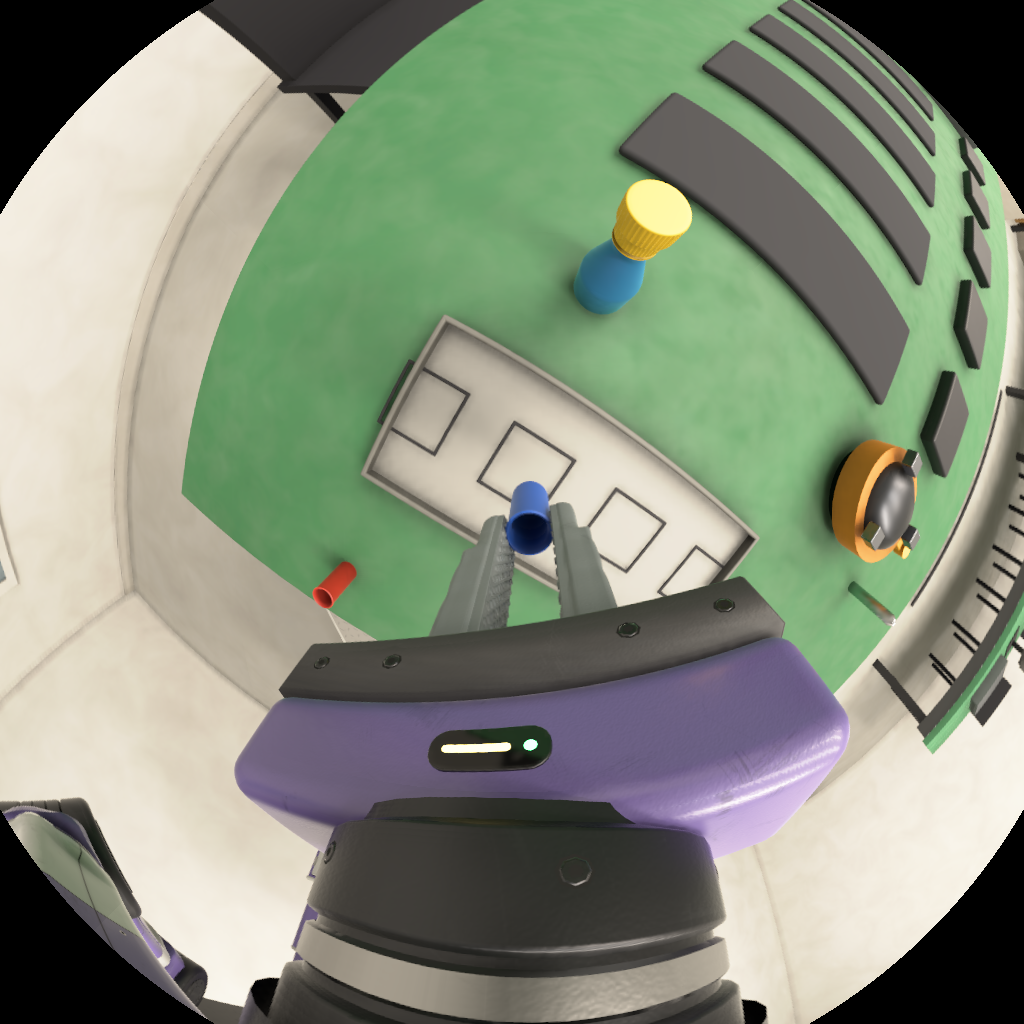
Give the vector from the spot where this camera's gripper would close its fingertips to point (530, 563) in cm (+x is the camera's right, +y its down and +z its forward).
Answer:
(0.6, 3.7, 13.3)

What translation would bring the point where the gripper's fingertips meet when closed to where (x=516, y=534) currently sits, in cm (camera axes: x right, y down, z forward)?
(-0.8, 0.2, -0.1)

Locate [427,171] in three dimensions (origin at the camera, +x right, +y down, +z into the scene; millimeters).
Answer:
(-75, -302, 208)

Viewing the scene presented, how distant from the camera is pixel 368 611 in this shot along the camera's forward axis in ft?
1.19

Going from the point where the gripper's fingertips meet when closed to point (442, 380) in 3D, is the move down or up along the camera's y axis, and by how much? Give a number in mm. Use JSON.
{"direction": "up", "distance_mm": 114}

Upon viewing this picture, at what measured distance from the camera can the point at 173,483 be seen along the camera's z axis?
115.5 centimetres

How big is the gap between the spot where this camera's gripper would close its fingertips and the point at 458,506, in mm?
132

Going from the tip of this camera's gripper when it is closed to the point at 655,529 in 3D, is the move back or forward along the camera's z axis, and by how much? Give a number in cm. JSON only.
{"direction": "forward", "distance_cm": 11.5}

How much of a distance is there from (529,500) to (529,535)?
0.066 ft

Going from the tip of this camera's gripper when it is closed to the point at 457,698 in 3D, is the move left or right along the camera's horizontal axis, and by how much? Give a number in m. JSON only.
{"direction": "left", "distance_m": 0.020}

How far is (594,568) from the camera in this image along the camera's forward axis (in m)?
0.11

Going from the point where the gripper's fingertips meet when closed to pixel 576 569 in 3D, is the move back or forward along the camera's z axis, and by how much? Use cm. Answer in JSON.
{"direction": "back", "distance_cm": 7.3}

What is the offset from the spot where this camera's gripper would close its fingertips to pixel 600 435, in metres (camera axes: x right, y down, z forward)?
(0.061, -0.071, 0.091)

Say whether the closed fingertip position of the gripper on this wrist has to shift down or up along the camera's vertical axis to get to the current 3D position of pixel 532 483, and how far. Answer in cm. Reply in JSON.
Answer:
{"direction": "up", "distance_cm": 2.7}

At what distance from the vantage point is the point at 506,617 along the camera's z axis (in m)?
0.13

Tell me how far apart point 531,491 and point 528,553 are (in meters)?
0.04

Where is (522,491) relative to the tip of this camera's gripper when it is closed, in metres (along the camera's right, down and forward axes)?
(-0.004, -0.021, 0.014)

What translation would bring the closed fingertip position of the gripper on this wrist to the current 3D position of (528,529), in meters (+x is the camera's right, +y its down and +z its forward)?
(-0.001, 0.000, 0.012)

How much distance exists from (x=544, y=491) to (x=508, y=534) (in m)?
0.05

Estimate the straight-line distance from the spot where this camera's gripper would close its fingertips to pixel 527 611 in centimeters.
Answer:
18.4
